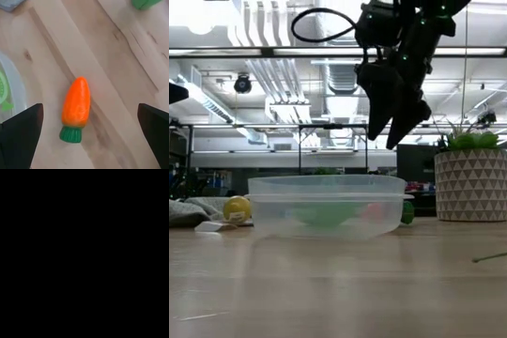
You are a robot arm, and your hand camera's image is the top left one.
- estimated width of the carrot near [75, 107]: 1.6 in
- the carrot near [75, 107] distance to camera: 8.7 in
